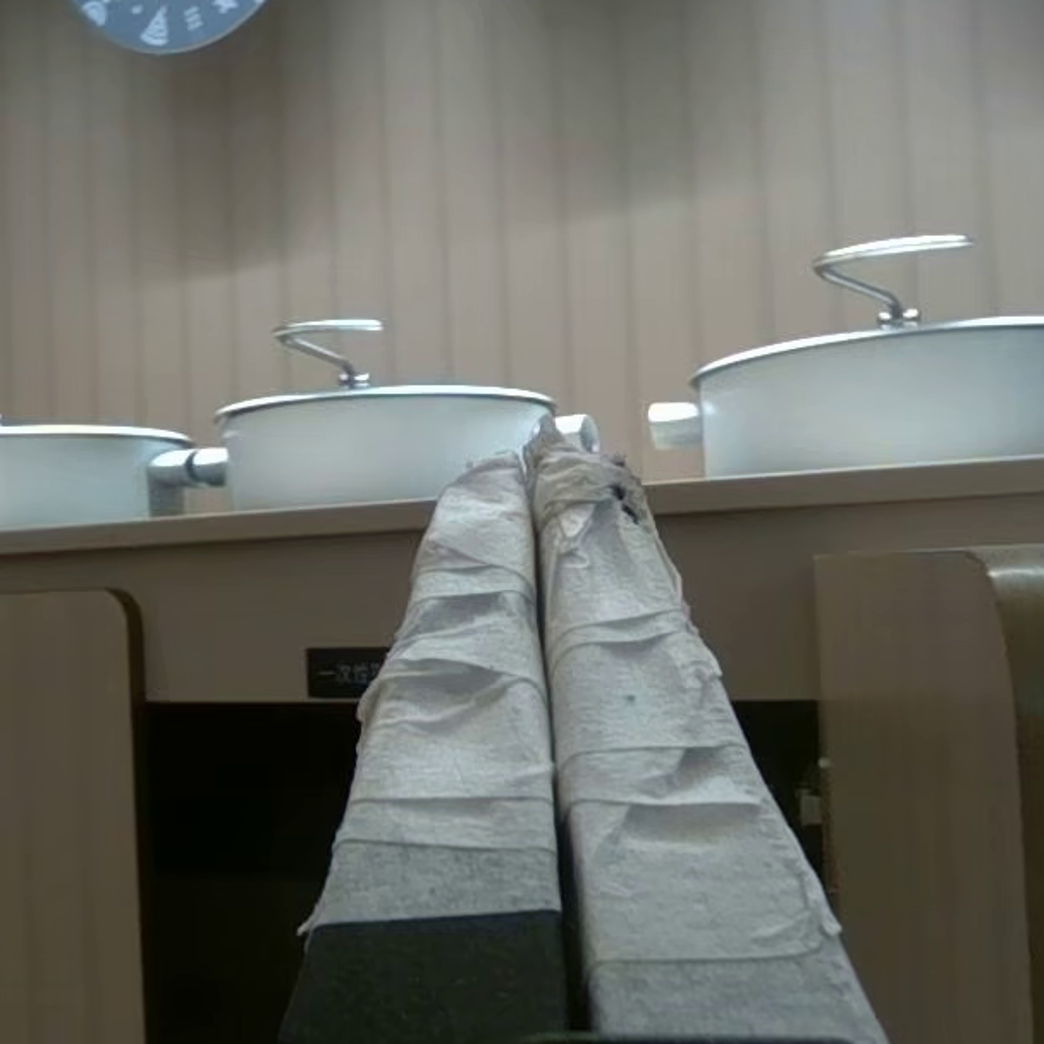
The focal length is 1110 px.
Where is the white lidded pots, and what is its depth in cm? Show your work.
Pixel: (382, 441)
Edges: (217, 419), (549, 399)
Size in pixels = √((549 - 217)² + (419 - 399)²) = 333 px
True size ≈ 30.2 cm
Distance = focal length · true size / size in pixels = 1110 · 30.2 / 333 = 100.7 cm
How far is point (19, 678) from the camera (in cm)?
71.1
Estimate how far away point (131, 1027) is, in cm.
68.0
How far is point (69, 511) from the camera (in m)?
1.09
